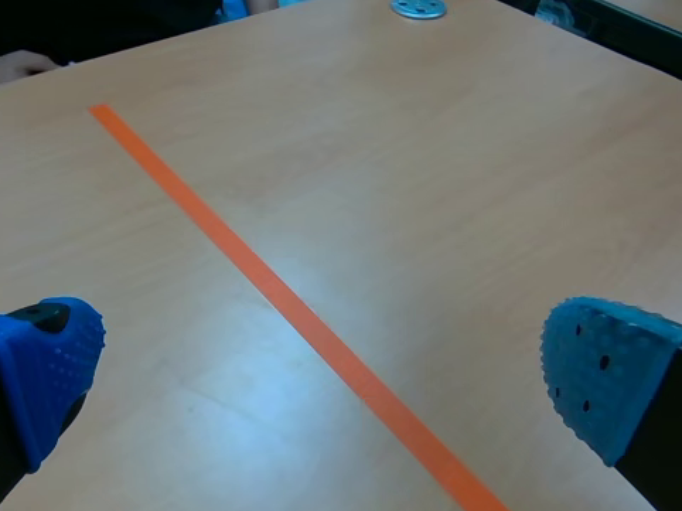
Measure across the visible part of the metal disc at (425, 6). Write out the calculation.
Physical span ≈ 7.4 cm
Endpoints: (391, 6), (446, 6)
Span in the image = 446 - 391 = 55 px
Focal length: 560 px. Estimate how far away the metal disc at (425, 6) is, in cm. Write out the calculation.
Depth = focal length * physical span / span in the image = 560 * 7.4 / 55 = 75.3 cm
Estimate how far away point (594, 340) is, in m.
0.089
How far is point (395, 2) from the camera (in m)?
0.727
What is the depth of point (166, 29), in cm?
84.1
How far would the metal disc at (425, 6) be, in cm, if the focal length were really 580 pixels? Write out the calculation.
Depth = focal length * physical span / span in the image = 580 * 7.4 / 55 = 78.0 cm
